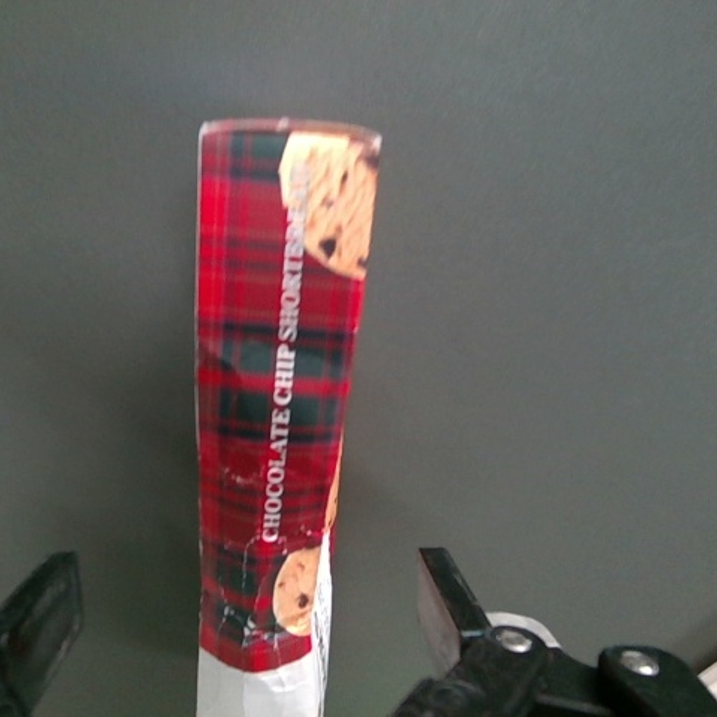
Input: relative position of the box seen at (280, 404) wrt fingertips in gripper coords
Roughly is fine.
Output: right 10 millimetres, up 43 millimetres and back 2 millimetres
